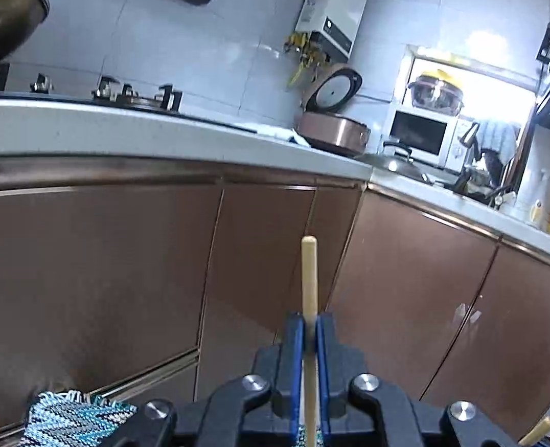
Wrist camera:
The point at [537, 96] sits 969 mm from the camera.
The camera sees the point at [219, 144] at a depth of 410 mm.
Measured in 3D, the distance from the point at [225, 219] to the point at [496, 95] is 1475 mm.
Between the point at [88, 213] and the point at [200, 264], the one that comes first in depth is the point at [88, 213].
In the real scene, the point at [169, 302] and the point at [88, 213] are separated by 205 mm, point to point.
